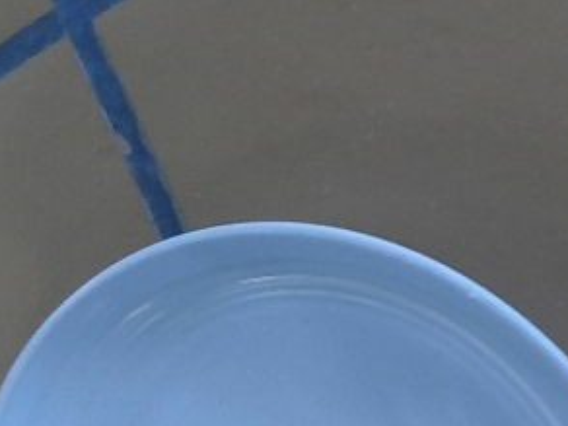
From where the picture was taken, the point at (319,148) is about 25.7 cm away.
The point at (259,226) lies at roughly 23.6 cm from the camera.
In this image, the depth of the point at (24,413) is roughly 27.9 cm.
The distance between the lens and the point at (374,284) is 24.0 cm.
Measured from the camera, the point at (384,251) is 22.4 cm away.
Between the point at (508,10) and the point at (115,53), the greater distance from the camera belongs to the point at (115,53).
